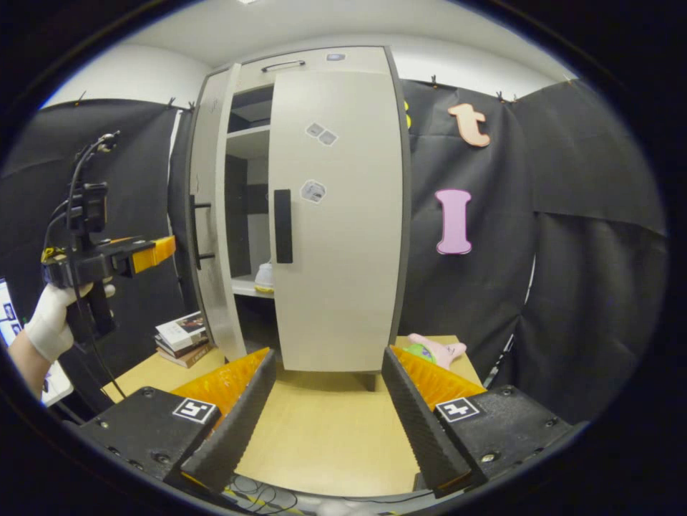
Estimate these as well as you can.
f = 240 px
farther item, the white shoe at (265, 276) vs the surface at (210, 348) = surface at (210, 348)
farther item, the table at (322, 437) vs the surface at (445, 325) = surface at (445, 325)
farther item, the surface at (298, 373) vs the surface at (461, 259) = surface at (461, 259)
